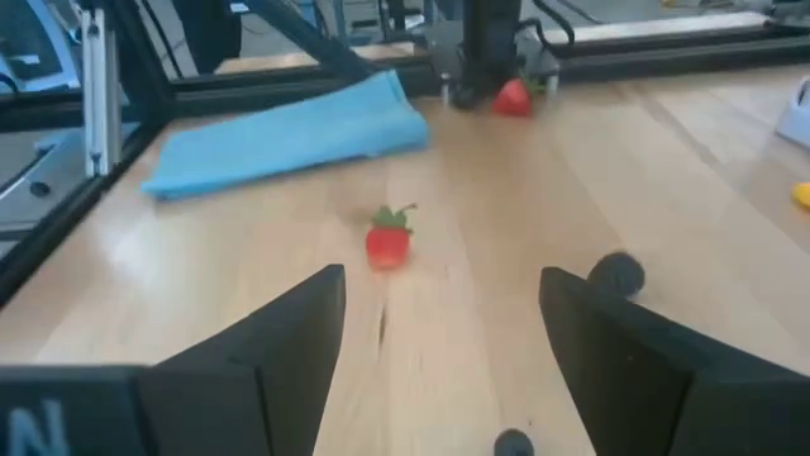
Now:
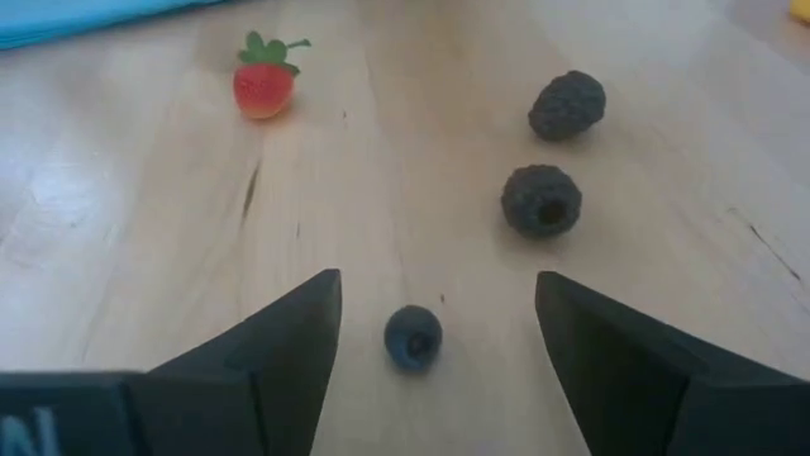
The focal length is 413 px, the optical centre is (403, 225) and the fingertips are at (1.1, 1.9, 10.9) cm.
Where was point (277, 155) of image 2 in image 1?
[400, 298]
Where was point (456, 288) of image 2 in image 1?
[540, 413]
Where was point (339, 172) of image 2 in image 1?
[447, 316]
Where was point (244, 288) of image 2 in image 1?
[386, 405]
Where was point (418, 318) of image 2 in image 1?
[518, 440]
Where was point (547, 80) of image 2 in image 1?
[599, 255]
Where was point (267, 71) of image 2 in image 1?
[392, 233]
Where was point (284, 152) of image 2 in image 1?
[404, 296]
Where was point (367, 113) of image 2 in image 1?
[464, 268]
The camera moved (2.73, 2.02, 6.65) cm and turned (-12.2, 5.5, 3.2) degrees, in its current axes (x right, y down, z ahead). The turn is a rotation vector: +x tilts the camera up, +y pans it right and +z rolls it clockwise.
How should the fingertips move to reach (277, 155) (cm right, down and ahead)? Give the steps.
Same point in image 1: (400, 298)
Lens distortion: small
Corrected for the turn = (400, 298) rotated by (12.2, -5.5, -3.2) degrees = (362, 211)
Parallax in x = 362 − 277 = 85 px
Pixels from centre = 362 − 403 = -41 px
Depth = (focal length × move right − pixels from centre × move ahead) ÷ parallax = (413 × 2.73 − (-41) × 6.65) ÷ 85 = (1127.49 − (-272.65)) ÷ 85 = 1400.14 ÷ 85 = 16.5 cm
Right of the camera = (x − centre x) × depth ÷ focal length = (277 − 403) × 16.5 ÷ 413 = -5.0 cm
Down from the camera = (y − centre y) × depth ÷ focal length = (155 − 225) × 16.5 ÷ 413 = -2.8 cm
From the fingertips = (right, down, depth) − fingertips = (-5.0, -2.8, 16.5) − (1.1, 1.9, 10.9) = (-6.1, -4.7, 5.6) cm
Between the fingers? no
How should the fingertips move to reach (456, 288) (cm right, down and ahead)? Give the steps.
Same point in image 1: (540, 413)
Lens distortion: small
Corrected for the turn = (540, 413) rotated by (12.2, -5.5, -3.2) degrees = (497, 305)
Parallax in x = 497 − 456 = 41 px
Pixels from centre = 497 − 403 = 94 px
Depth = (focal length × move right − pixels from centre × move ahead) ÷ parallax = (413 × 2.73 − 94 × 6.65) ÷ 41 = (1127.49 − 625.1) ÷ 41 = 502.39 ÷ 41 = 12.3 cm
Right of the camera = (x − centre x) × depth ÷ focal length = (456 − 403) × 12.3 ÷ 413 = 1.6 cm
Down from the camera = (y − centre y) × depth ÷ focal length = (288 − 225) × 12.3 ÷ 413 = 1.9 cm
From the fingertips = (right, down, depth) − fingertips = (1.6, 1.9, 12.3) − (1.1, 1.9, 10.9) = (0.5, 0.0, 1.4) cm
Between the fingers? maybe
